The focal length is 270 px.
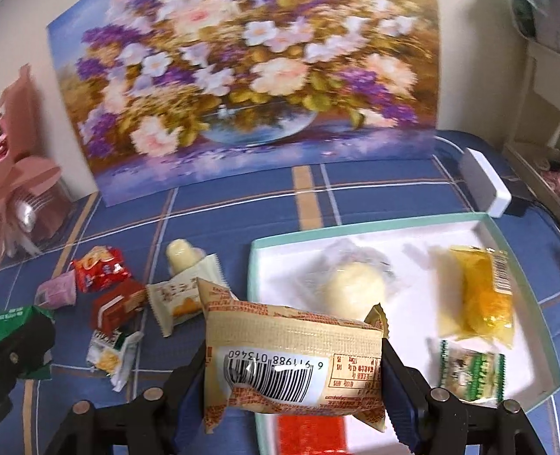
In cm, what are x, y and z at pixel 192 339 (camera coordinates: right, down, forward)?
(-8.9, 10.8, 23.9)

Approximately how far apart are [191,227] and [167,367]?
18.6 cm

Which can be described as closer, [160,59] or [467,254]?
[467,254]

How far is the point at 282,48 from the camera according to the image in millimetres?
298

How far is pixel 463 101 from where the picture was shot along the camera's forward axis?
40.8 cm

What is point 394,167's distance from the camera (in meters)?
0.380

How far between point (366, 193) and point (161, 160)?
1.022 feet

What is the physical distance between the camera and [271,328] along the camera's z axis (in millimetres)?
87

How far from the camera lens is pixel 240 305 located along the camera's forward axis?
94mm

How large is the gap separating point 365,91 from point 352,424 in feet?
1.297

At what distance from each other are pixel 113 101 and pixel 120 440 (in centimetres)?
42.8

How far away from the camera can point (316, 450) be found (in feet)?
0.477

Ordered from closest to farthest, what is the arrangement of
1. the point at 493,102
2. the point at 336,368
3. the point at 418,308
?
the point at 336,368 < the point at 418,308 < the point at 493,102

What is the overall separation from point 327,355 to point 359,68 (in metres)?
0.363

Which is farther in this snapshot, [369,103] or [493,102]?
[493,102]

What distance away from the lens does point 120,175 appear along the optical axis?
39.4cm

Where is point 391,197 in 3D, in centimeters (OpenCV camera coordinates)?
(14.8, -4.3, 33.4)

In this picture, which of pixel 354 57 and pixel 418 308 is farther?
pixel 354 57

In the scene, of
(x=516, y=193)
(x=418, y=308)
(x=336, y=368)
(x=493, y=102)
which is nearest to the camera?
(x=336, y=368)

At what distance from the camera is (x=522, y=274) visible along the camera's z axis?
198 millimetres

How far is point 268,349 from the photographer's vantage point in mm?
82

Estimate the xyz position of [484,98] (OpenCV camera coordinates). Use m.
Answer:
(0.415, -0.295, 0.389)

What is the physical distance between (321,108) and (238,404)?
1.195 ft
